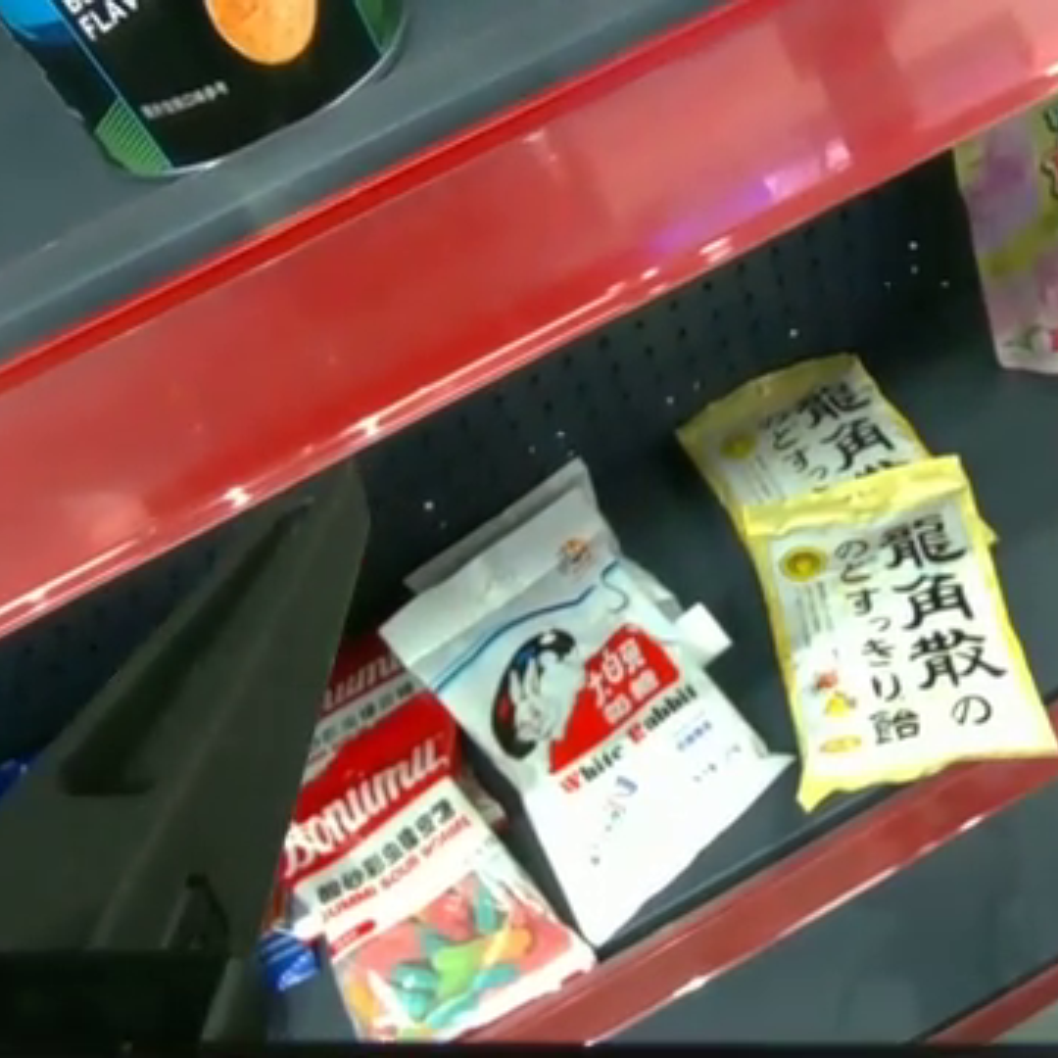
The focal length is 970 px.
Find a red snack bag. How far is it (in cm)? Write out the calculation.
Pixel: (454, 944)
Endpoints: (327, 937), (496, 835)
Apparent span = √((496 − 327)² + (937 − 835)²) = 197 px
Real span ≈ 10.2 cm
Distance = focal length × real span / apparent span = 970 × 10.2 / 197 = 50.2 cm
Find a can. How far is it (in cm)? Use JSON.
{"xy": [186, 74], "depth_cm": 16.7}
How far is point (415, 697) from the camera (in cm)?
57.1
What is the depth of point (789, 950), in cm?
84.3
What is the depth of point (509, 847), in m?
0.54
